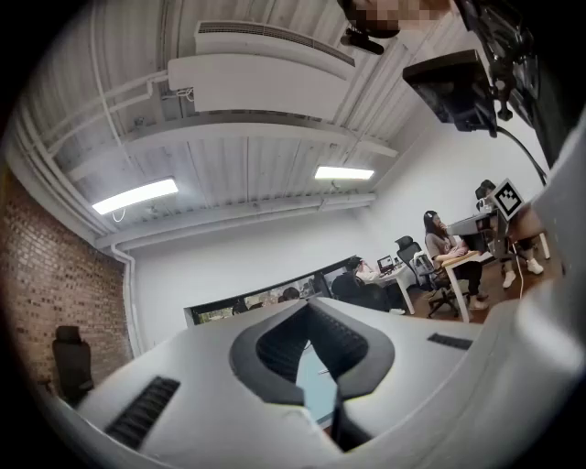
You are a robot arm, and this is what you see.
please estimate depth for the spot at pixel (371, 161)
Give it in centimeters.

243.8 centimeters

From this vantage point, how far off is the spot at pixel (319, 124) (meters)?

1.428 meters

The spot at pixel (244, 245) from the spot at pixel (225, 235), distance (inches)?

15.6 inches

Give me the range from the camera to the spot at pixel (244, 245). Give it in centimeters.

237.4 centimeters

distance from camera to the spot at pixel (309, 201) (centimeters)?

225.9 centimeters

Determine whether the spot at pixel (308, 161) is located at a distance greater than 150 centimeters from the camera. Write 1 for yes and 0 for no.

1

